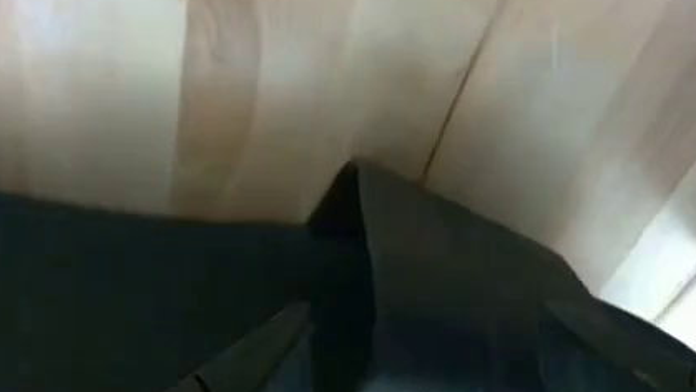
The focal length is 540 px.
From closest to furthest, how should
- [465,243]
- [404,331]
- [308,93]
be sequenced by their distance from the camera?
[404,331] < [465,243] < [308,93]

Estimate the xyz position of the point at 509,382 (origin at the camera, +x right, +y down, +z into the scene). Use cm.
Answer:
(3.3, 3.8, 10.6)

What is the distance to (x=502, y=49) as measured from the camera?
16.6cm

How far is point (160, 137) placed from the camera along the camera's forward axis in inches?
7.21

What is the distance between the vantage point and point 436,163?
7.42 inches

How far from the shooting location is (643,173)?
19.2cm

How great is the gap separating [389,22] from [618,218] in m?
0.12

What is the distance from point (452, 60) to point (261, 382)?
12.5 centimetres

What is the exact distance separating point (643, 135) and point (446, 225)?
0.297 feet

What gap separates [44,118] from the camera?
180 millimetres

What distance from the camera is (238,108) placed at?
178mm

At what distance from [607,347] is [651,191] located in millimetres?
143

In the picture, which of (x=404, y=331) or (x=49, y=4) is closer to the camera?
(x=404, y=331)

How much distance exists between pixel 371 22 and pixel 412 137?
1.56 inches

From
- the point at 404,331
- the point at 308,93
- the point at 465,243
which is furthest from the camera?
the point at 308,93

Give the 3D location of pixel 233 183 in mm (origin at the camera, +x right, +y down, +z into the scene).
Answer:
(-39, -4, 192)

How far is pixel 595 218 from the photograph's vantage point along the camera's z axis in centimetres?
20.2

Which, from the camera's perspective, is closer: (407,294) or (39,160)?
(407,294)

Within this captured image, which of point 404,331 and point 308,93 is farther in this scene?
point 308,93

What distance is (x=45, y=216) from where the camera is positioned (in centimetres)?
18.7

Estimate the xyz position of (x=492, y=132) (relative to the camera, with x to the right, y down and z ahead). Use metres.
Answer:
(0.049, -0.022, 0.182)

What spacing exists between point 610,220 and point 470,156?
0.213 feet

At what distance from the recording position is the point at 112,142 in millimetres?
184
